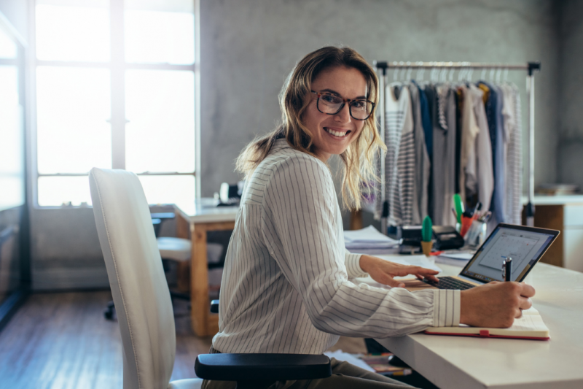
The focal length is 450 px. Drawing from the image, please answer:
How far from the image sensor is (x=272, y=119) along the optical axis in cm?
440

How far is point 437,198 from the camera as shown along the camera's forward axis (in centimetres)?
299

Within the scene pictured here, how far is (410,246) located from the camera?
1583mm

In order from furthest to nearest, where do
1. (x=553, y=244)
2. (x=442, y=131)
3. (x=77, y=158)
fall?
(x=77, y=158) → (x=553, y=244) → (x=442, y=131)

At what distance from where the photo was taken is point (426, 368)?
28.0 inches

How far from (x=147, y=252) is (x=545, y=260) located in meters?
3.71

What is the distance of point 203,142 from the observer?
4266 millimetres

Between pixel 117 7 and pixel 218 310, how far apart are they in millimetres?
3982

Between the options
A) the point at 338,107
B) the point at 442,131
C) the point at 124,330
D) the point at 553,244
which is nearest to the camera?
the point at 124,330

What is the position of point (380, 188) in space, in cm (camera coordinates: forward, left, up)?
(330, -66, 4)

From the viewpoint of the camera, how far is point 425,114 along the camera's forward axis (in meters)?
2.99

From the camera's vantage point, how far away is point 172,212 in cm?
442

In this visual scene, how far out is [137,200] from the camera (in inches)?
37.0

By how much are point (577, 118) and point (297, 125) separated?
4.34 meters

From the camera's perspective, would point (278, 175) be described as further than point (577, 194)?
No

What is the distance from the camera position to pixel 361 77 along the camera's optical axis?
112 cm

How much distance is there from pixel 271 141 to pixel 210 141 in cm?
333

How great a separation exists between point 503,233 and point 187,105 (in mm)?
3790

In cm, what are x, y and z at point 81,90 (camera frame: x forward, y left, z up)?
(426, 201, 100)

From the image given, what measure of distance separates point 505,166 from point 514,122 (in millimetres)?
316

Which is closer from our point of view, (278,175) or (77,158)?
(278,175)

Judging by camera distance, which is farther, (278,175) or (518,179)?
(518,179)

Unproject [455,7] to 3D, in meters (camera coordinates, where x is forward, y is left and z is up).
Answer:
(4.54, -1.67, 1.90)
